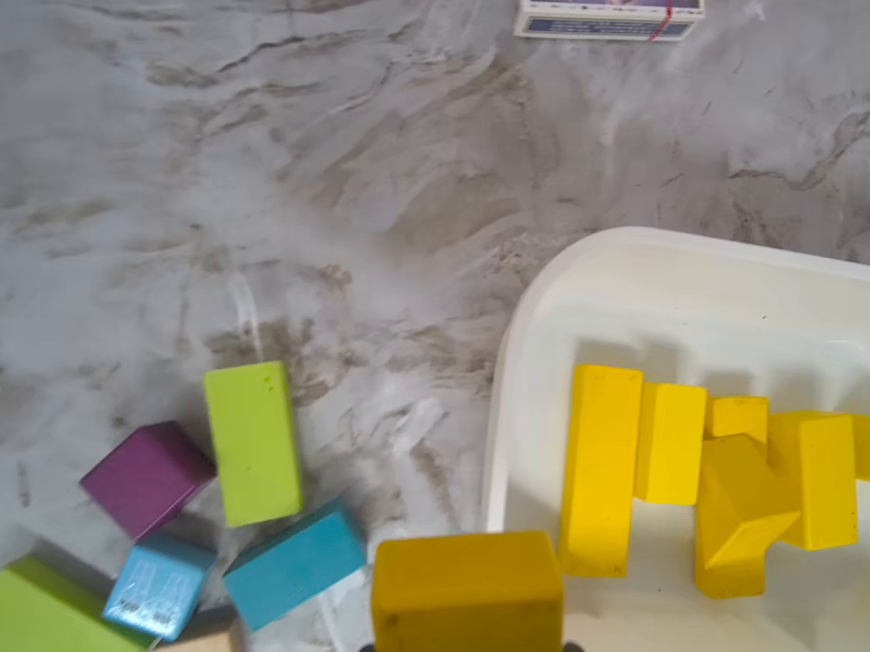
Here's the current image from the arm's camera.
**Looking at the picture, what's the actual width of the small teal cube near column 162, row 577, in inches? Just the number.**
1.2

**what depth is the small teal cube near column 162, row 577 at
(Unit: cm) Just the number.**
19.7

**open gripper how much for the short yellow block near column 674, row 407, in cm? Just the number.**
2.7

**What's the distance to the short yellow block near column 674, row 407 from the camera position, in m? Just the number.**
0.221

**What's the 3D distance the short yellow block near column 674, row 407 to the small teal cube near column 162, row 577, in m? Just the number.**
0.214

